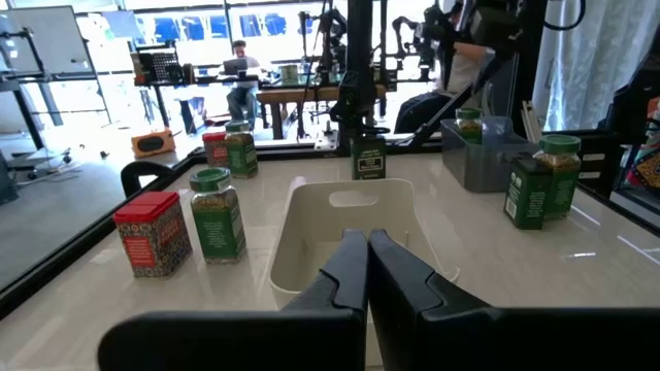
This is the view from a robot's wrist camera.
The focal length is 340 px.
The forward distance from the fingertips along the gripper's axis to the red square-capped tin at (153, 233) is 23.1 cm.
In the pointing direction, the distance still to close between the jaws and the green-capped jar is 24.9 cm.
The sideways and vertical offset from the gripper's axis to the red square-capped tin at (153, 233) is 20.9 cm left and 11.5 cm down.
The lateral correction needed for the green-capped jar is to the left.
